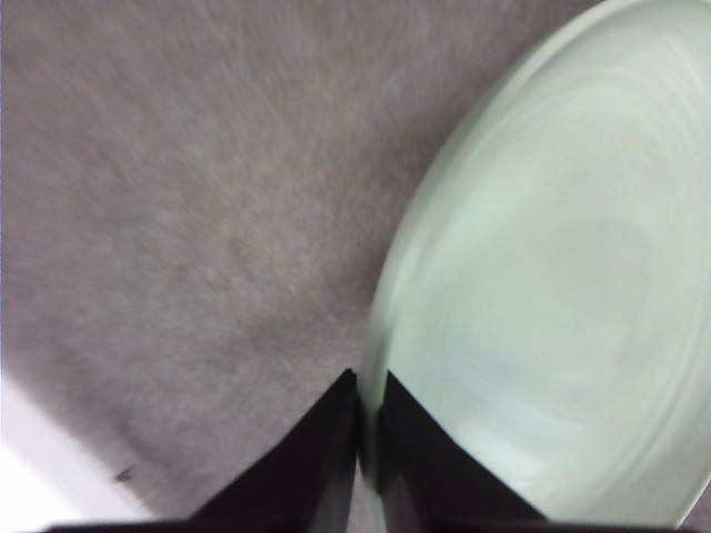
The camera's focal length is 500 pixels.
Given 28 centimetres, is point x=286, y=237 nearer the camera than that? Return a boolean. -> True
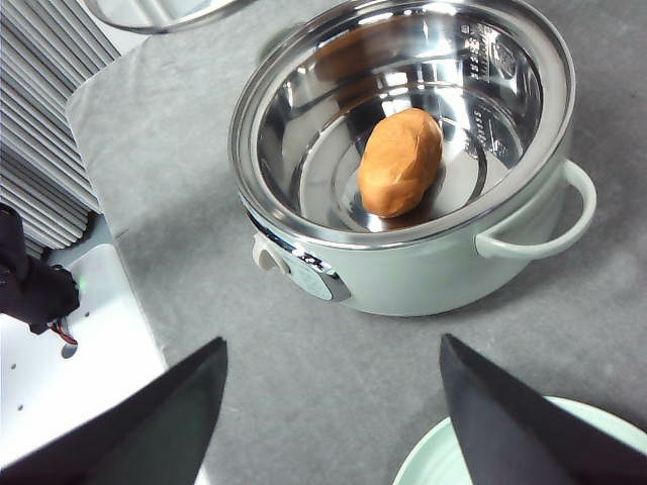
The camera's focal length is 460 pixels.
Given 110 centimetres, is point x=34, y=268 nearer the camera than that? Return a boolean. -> True
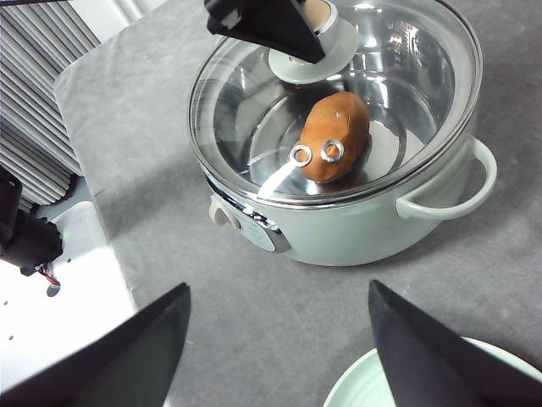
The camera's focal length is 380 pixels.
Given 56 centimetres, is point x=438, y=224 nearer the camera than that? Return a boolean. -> True
